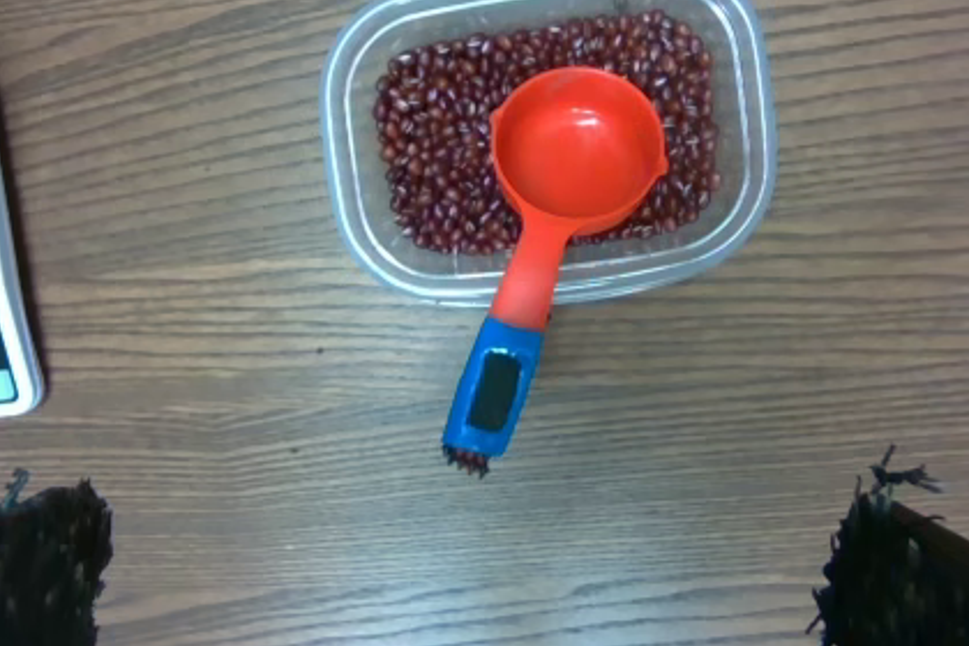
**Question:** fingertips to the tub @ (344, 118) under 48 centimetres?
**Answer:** Yes

